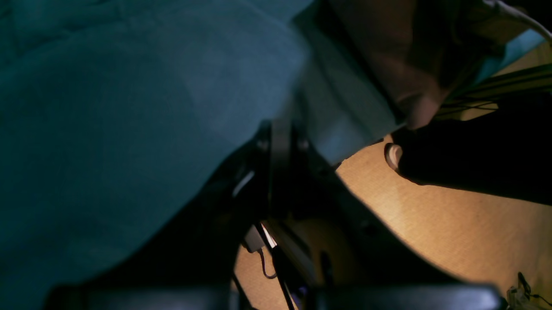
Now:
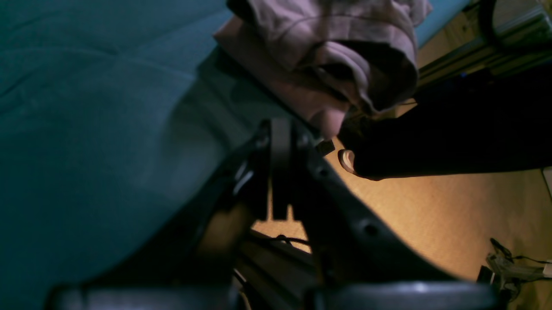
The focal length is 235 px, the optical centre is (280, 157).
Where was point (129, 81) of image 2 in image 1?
[224, 21]
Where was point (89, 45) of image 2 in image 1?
out of view
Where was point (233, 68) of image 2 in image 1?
[330, 27]
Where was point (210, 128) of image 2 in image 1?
[293, 88]
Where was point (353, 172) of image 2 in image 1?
[396, 169]
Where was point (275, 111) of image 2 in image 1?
[363, 86]
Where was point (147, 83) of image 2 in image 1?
[241, 26]
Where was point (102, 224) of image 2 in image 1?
[175, 162]
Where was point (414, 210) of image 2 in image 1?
[451, 224]
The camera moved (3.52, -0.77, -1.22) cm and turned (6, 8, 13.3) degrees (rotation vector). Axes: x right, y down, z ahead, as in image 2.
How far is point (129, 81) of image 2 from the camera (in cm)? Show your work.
Same point in image 1: (224, 21)
Lens distortion: small
Without the rotation = (224, 21) rotated by (-6, -8, -13.3) degrees = (164, 66)
Disparity in x = 164 − 129 = 35 px
Pixels from centre = 164 − 280 = -116 px
Depth = (focal length × move right − pixels from centre × move ahead) ÷ disparity = (235 × 3.52 − (-116) × (-1.22)) ÷ 35 = (827.2 − 141.52) ÷ 35 = 685.68 ÷ 35 = 19.6 cm
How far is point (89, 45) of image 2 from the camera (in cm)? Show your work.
Same point in image 1: out of view, so can't triangulate
Depth ≈ 18.3 cm
